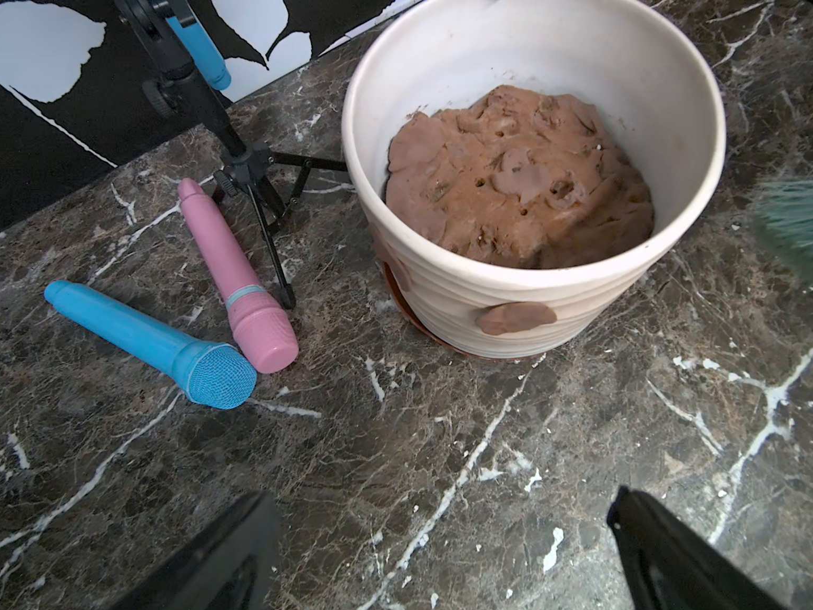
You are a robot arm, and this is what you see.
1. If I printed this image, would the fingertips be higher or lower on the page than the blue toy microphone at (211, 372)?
The fingertips are lower in the image.
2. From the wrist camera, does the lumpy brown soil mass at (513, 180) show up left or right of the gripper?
Right, I think.
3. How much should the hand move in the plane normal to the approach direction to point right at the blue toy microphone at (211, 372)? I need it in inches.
The alignment correction needed for the blue toy microphone at (211, 372) in the gripper's own frame is 7.3 in left and 3.3 in down.
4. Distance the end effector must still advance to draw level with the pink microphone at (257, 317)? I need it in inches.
Approx. 7.8 in.
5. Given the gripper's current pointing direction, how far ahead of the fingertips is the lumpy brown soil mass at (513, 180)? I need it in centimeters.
18.8 cm forward.
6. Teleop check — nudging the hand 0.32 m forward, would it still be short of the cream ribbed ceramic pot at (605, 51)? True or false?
False
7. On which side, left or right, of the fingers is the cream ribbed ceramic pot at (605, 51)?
right
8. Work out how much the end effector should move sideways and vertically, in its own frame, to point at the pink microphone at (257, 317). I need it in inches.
The sideways and vertical offset from the gripper's axis to the pink microphone at (257, 317) is 6.1 in left and 2.1 in down.
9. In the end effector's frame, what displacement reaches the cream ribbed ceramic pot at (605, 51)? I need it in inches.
Go 4.2 in right, 4.9 in up and 8.5 in forward.
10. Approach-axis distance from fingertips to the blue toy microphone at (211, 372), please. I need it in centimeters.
Roughly 16.8 cm ahead of the tips.
